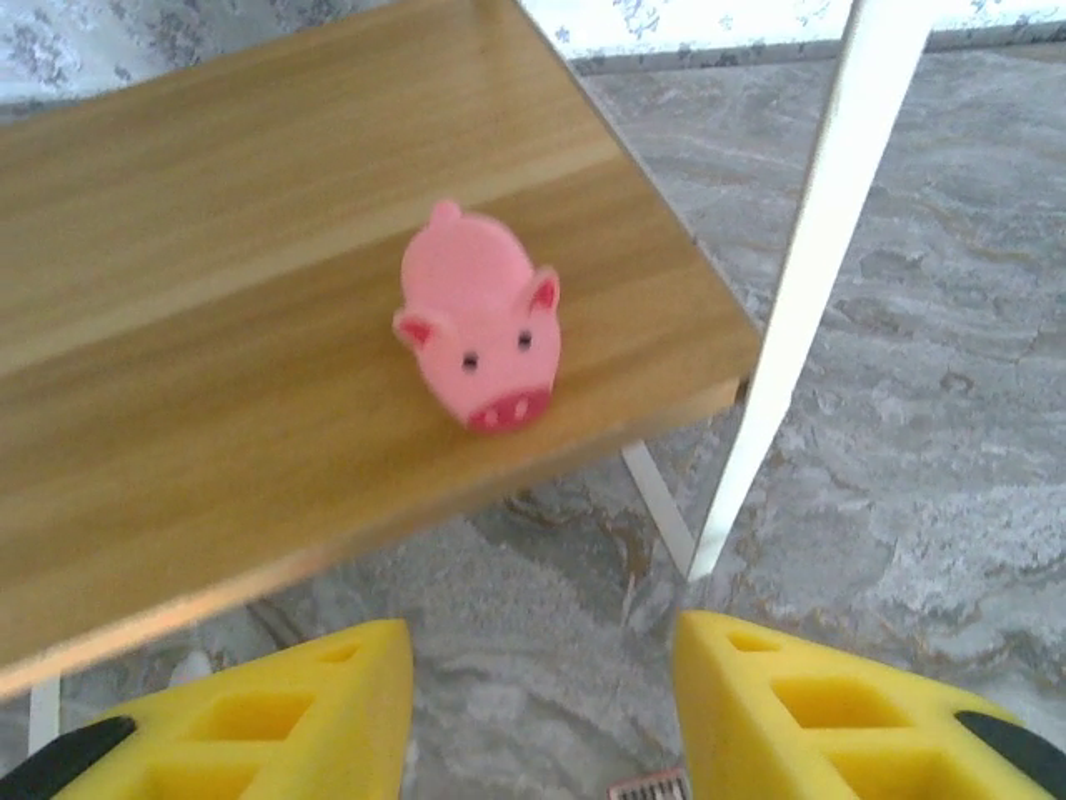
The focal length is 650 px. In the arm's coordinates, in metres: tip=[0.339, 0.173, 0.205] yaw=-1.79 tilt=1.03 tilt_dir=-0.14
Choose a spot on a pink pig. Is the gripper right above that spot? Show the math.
Pink pig: at (478, 342)
Going straight down, the gripper lands at: (606, 757)
Offset right in the image ~ -0.011 m
Offset up in the image ~ 0.056 m
Image right, in the arm's axes = (cos(yaw), sin(yaw)) = (cos(-1.79), sin(-1.79)) = (-0.217, -0.976)
Image up, in the arm's axes = (-sin(yaw), cos(yaw)) = (0.976, -0.217)
Move = offset right * image right + offset up * image up = -0.011 * (-0.217, -0.976) + 0.056 * (0.976, -0.217) = (0.057, -0.001) m
Target = tip + move = (0.339, 0.173) + (0.057, -0.001) = (0.396, 0.172) m
Length of the move = sqrt(0.057**2 + (-0.001)**2) = 0.057 m
Lined up (within 0.02 m)? 0.057 >= 0.02, so no
